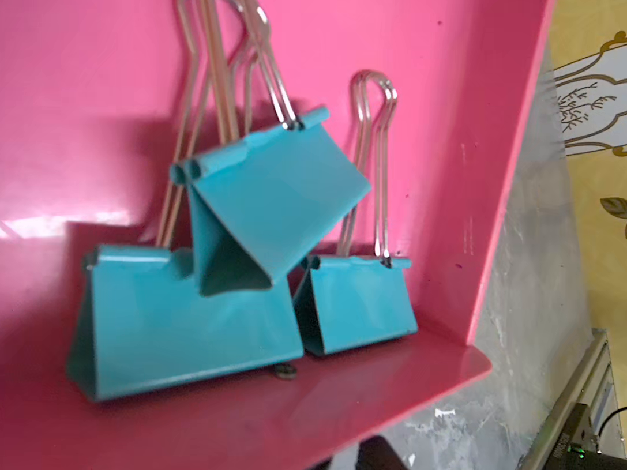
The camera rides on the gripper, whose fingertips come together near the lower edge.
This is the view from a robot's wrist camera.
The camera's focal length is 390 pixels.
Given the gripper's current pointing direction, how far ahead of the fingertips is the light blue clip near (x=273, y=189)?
~1.1 cm.
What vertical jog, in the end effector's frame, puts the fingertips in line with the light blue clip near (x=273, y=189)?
6.1 cm up.
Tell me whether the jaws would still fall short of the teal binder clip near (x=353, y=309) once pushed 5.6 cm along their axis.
No.
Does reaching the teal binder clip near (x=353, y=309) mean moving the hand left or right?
Right.
